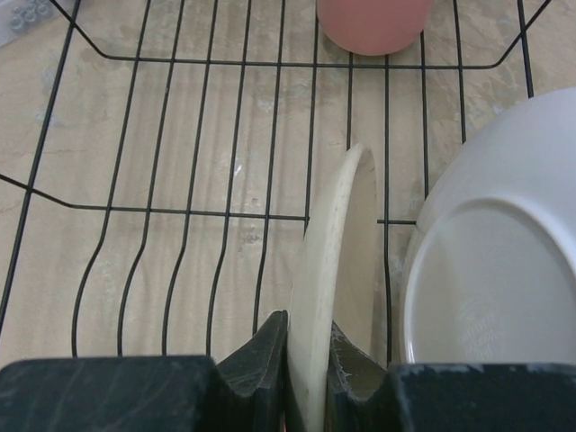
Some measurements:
- At what distance from the camera does the spot at pixel column 283, row 356 appear? Use a full sentence.
- The estimated depth of the spot at pixel column 283, row 356 from the camera is 9.7cm.
- Camera distance of the spot at pixel column 282, row 159? Use a full sentence.
- Looking through the camera, the spot at pixel column 282, row 159 is about 28.8cm away.
- What is the true 3D distance from the spot at pixel column 282, row 159 to the spot at pixel column 239, row 236? Use a full sentence.
- The Euclidean distance from the spot at pixel column 282, row 159 to the spot at pixel column 239, row 236 measures 6.4cm.
- Estimate the camera's range to the spot at pixel column 153, row 338. Use a full sentence.
- Measured from the camera, the spot at pixel column 153, row 338 is 26.3cm away.
- camera to the spot at pixel column 247, row 166 distance pls
Use a full sentence.
- Measured from the camera, the spot at pixel column 247, row 166 is 29.0cm away.
- Tell me the distance from the viewpoint to the spot at pixel column 262, row 113. Use a full sentence.
- In this image, the depth of the spot at pixel column 262, row 113 is roughly 30.0cm.
